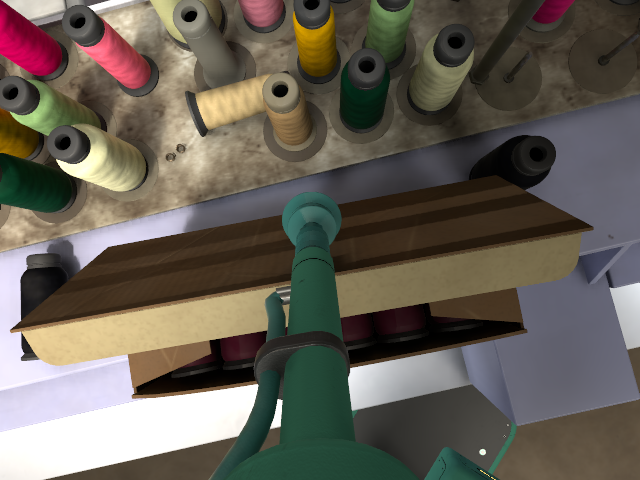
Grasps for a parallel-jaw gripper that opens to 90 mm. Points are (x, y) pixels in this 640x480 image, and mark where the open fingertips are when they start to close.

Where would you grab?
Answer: [[328, 82], [400, 88]]

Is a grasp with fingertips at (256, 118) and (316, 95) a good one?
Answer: Yes

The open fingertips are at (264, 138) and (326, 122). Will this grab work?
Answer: No

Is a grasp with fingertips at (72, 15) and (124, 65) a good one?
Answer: Yes

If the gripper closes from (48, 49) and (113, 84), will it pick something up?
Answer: No

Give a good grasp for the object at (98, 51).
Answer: [[83, 59], [115, 20]]

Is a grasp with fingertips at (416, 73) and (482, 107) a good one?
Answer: No

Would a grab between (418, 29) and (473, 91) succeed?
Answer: Yes

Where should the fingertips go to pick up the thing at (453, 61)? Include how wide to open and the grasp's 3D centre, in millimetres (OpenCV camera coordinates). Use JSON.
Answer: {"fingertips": [[411, 47], [478, 78]], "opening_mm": 67, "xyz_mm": [113, -160, 378]}

